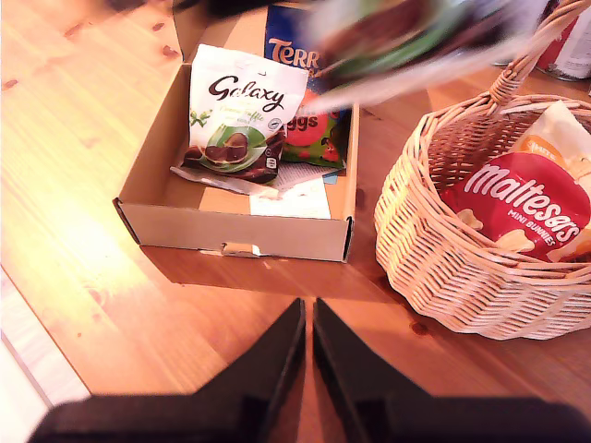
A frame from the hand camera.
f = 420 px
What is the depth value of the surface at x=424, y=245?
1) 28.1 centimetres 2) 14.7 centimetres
1
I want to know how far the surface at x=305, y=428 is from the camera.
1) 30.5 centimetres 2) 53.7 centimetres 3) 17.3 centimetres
1
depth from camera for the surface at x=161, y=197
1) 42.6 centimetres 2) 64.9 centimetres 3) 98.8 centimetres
1
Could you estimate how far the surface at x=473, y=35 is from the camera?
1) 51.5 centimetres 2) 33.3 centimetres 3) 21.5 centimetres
3
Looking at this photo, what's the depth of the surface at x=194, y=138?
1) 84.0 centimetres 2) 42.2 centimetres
2
